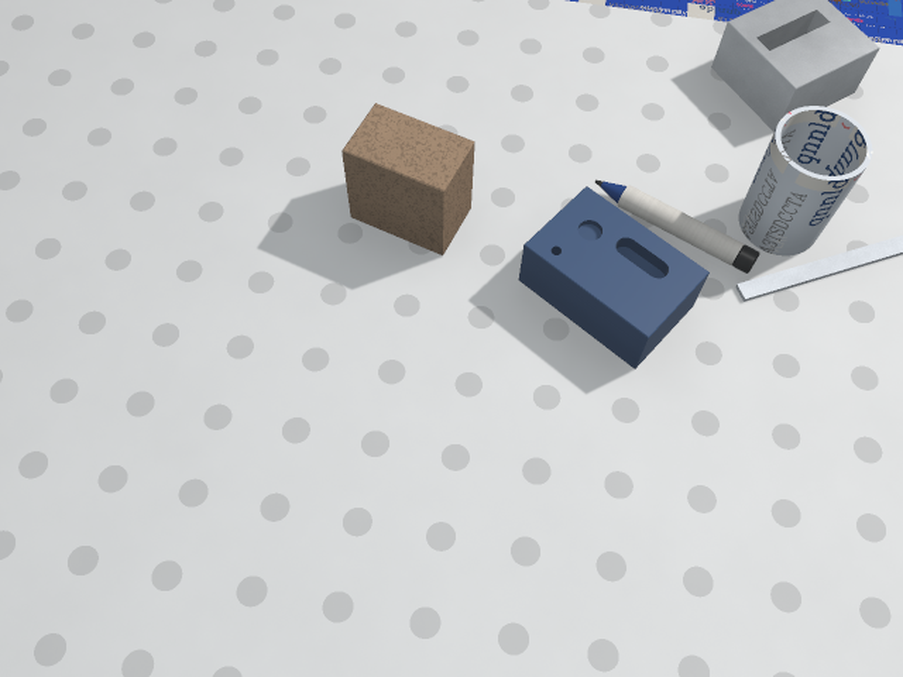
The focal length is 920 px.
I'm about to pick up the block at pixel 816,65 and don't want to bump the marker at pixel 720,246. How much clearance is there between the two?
11 cm

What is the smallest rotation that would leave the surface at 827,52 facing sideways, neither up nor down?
90°

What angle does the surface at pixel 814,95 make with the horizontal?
90°

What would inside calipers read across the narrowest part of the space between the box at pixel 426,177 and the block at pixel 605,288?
5 cm

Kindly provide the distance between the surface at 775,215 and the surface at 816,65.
13 cm

